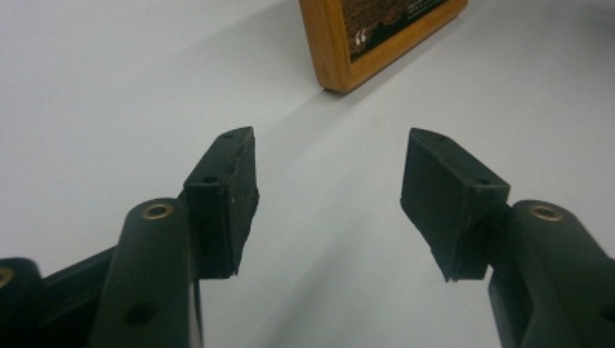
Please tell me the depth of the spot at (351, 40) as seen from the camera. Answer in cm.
19.9 centimetres
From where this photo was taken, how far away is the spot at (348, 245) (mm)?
153 millimetres
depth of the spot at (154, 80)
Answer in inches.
8.2 inches
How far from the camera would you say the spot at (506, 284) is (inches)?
2.8 inches
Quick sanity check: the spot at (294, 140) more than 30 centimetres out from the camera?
no
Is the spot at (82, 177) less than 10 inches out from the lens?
yes
